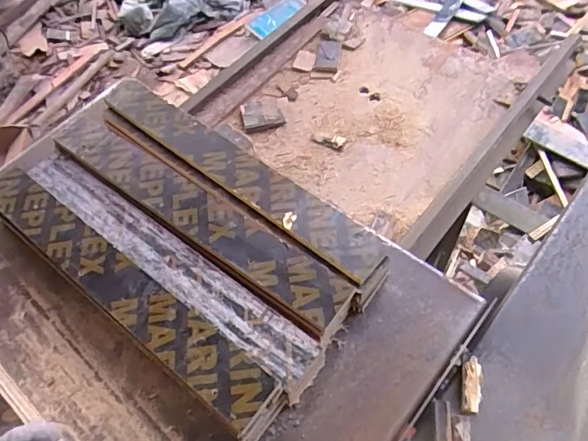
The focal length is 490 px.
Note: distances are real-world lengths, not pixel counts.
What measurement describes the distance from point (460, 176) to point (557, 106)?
783 millimetres

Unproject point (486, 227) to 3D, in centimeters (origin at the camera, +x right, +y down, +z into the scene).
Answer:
(51.1, 1.8, 130.1)

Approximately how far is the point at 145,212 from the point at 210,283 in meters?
0.142

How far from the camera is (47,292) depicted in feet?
2.132

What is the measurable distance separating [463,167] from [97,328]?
1.915 ft

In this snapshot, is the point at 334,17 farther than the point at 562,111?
No

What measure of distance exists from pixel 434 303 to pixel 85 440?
0.441 m

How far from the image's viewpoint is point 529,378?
1.821ft

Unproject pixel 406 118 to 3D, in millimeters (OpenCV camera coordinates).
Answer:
(203, -185, 887)

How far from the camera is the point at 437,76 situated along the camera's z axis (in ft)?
3.091

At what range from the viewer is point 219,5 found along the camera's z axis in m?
2.109

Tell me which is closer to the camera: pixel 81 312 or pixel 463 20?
pixel 81 312

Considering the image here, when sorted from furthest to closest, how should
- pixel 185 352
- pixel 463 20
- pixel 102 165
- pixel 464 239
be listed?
pixel 463 20
pixel 464 239
pixel 102 165
pixel 185 352

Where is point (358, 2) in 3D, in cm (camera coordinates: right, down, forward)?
(14.2, -48.1, 108.4)

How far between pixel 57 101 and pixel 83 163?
1.284 metres

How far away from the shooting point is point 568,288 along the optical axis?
61.0 cm

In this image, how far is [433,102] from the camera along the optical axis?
0.901 m

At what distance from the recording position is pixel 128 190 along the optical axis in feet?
2.197

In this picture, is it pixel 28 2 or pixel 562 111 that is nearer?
pixel 562 111

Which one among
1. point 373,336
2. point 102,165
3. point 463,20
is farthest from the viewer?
point 463,20

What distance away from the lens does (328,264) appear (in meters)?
0.588

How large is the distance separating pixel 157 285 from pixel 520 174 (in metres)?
1.092

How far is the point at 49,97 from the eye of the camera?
1.783 metres
